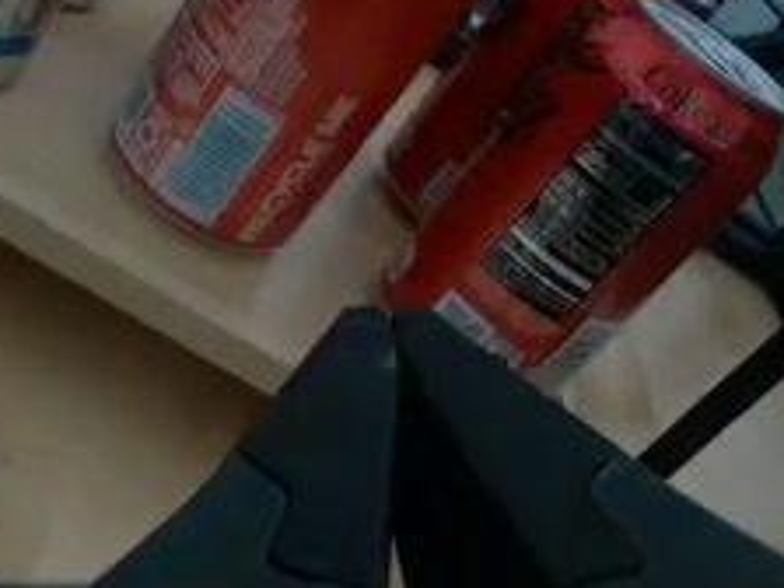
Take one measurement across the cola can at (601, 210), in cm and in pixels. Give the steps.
Real size ≈ 6.3 cm
Endpoints: (502, 121), (671, 273)
Size in the image = √((671 − 502)² + (273 − 121)²) = 227 px
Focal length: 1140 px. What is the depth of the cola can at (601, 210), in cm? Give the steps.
Distance from the camera = focal length × real size / size in the image = 1140 × 6.3 / 227 = 31.6 cm
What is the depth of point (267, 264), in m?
0.34
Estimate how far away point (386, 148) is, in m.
0.43
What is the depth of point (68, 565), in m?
0.28
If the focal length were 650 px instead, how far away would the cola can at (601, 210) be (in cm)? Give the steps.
Distance from the camera = focal length × real size / size in the image = 650 × 6.3 / 227 = 18.0 cm
